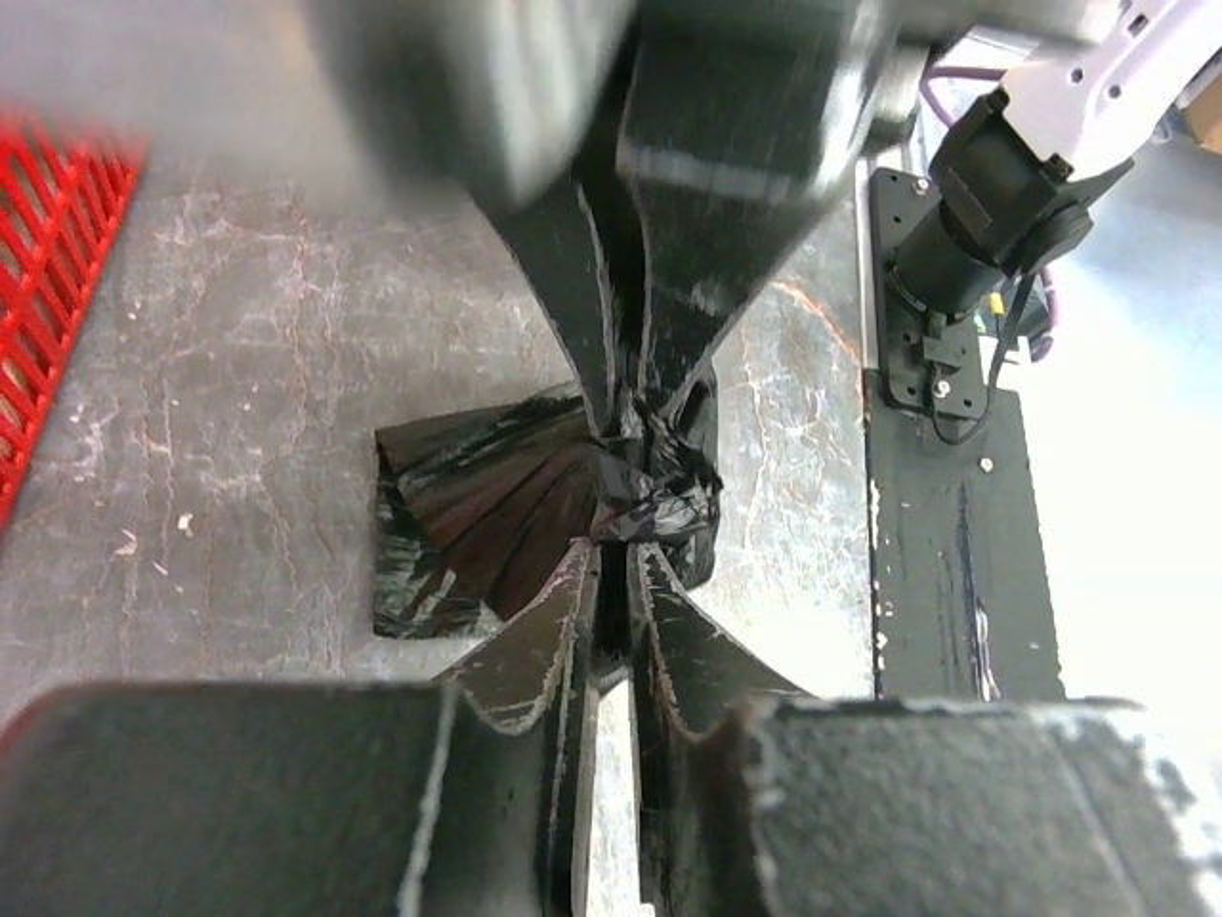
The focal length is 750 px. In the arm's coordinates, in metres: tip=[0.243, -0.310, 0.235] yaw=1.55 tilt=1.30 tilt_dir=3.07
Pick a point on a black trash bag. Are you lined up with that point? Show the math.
Black trash bag: pixel (485, 491)
Where the gripper would land if it went straight down: (530, 702)
Gap right in the image: about -0.028 m
Gap up in the image: about 0.099 m
Image right, in the arm's axes = (cos(yaw), sin(yaw)) = (cos(1.55), sin(1.55)) = (0.021, 1.000)
Image up, in the arm's axes = (-sin(yaw), cos(yaw)) = (-1.000, 0.021)
Move = gap right * image right + gap up * image up = -0.028 * (0.021, 1.000) + 0.099 * (-1.000, 0.021) = (-0.100, -0.026) m
Goal = tip + move = (0.243, -0.310) + (-0.100, -0.026) = (0.143, -0.336) m
Distance to move = sqrt((-0.100)^2 + (-0.026)^2) = 0.103 m
Lined up (within 0.02 m)? 0.103 >= 0.02, so no
